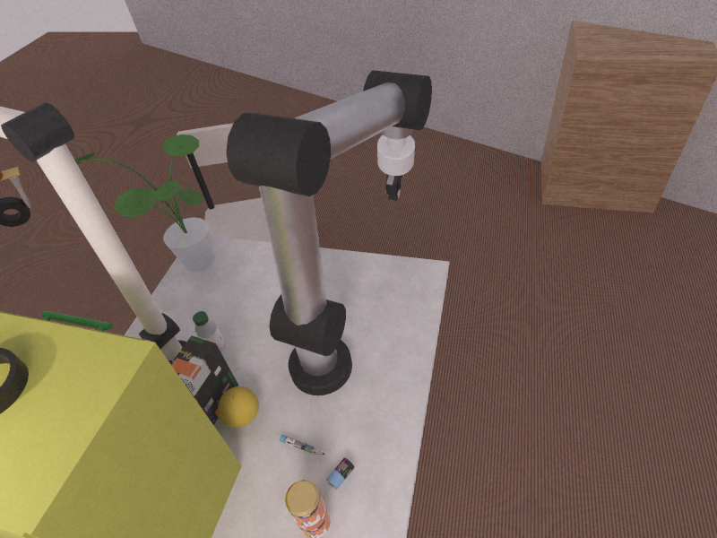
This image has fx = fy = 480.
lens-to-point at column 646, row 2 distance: 215.1 centimetres.
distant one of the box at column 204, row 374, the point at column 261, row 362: The point at column 261, row 362.
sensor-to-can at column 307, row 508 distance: 72.3 centimetres.
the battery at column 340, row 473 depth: 86.1 centimetres.
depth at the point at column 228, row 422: 92.9 centimetres.
